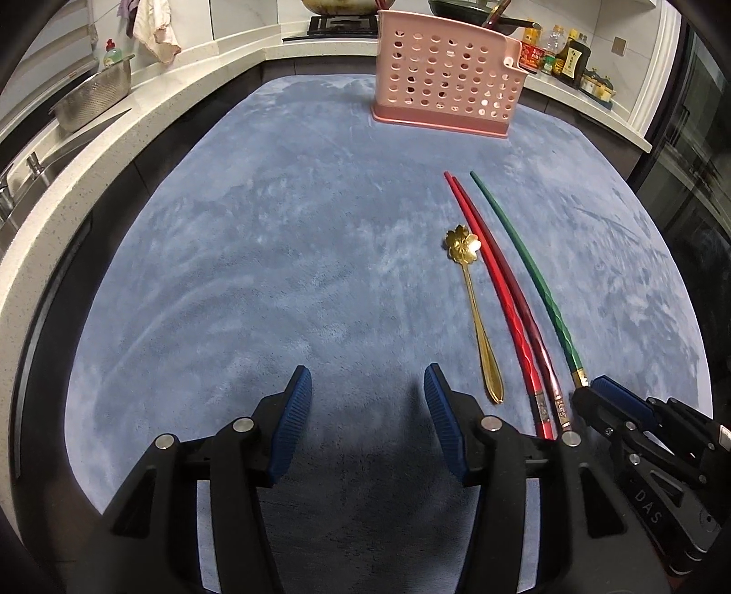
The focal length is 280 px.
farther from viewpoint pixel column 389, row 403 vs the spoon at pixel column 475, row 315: the spoon at pixel column 475, row 315
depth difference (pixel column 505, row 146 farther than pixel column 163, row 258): 11.0 cm
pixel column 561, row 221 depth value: 22.0 cm
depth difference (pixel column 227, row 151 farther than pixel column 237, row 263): 7.7 cm
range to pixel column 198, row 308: 15.7 cm
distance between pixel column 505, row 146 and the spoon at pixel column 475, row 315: 26.0 cm
